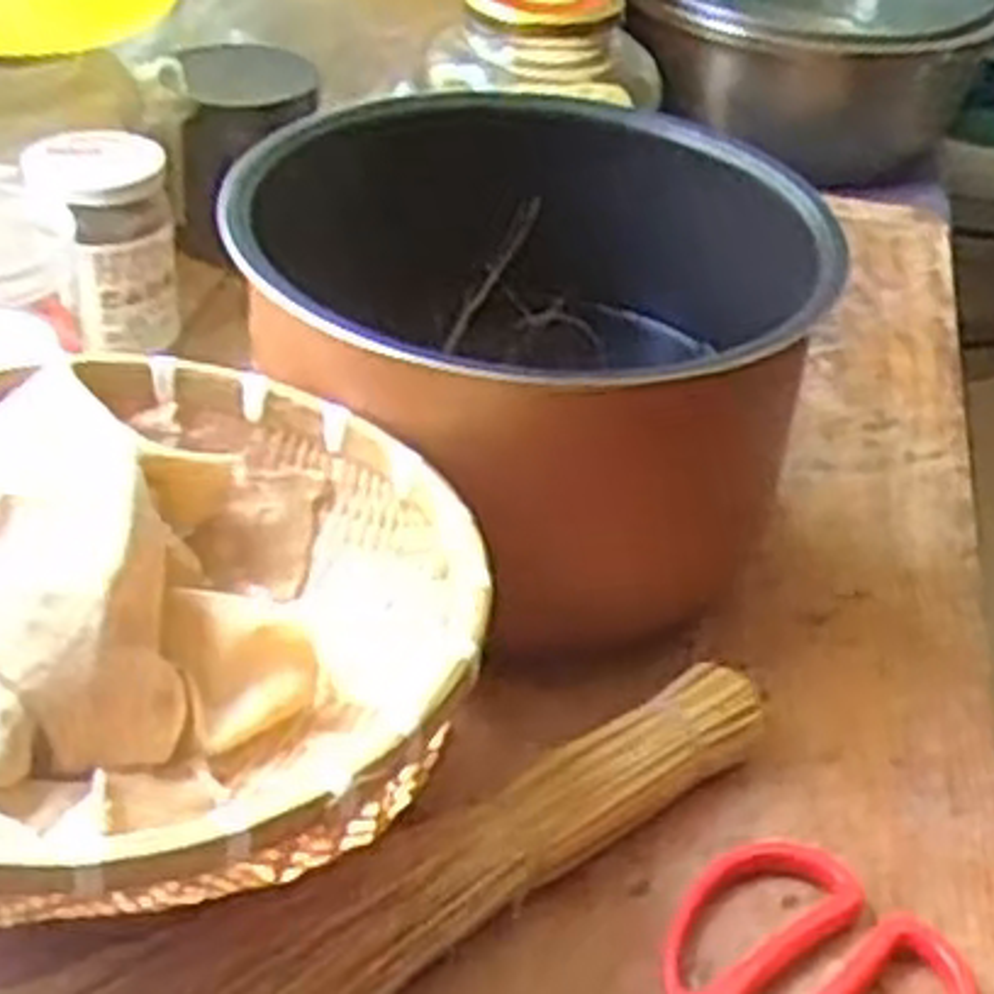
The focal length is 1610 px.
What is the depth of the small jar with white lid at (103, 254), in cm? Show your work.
Endpoints: (89, 130), (116, 351)
True size ~ 10.2 cm
Apparent size = sqrt((116 - 89)**2 + (351 - 130)**2) = 223 px
Distance from the camera = focal length * true size / apparent size = 1610 * 10.2 / 223 = 73.6 cm
